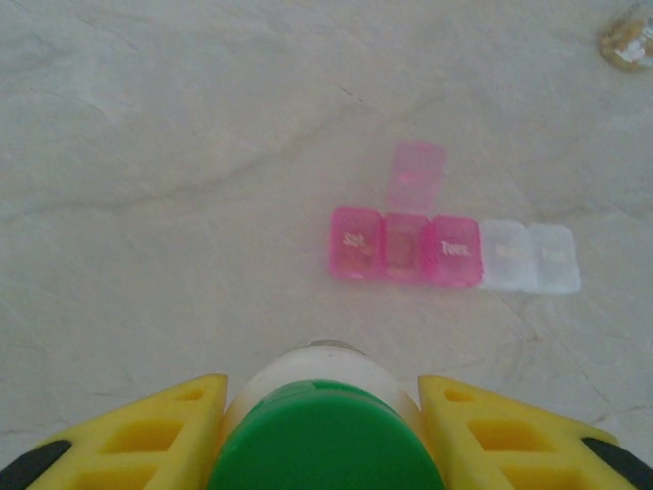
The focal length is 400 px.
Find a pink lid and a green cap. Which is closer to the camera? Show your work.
Pink lid: at (415, 174), depth ≈ 26.4 cm
Green cap: at (316, 434), depth ≈ 6.4 cm
Comparison: 6.4 < 26.4
Closer: green cap
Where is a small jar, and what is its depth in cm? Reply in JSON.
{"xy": [626, 41], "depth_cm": 29.4}
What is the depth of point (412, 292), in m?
0.238
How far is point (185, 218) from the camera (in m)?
0.239
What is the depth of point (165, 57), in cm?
27.5
